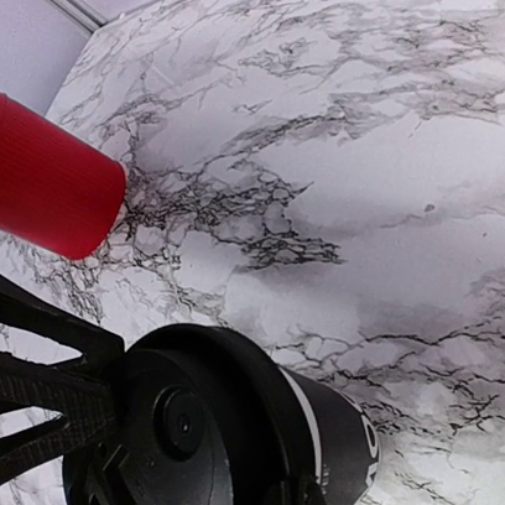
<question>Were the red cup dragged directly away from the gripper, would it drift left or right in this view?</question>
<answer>left</answer>
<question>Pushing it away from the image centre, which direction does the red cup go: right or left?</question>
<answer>left</answer>
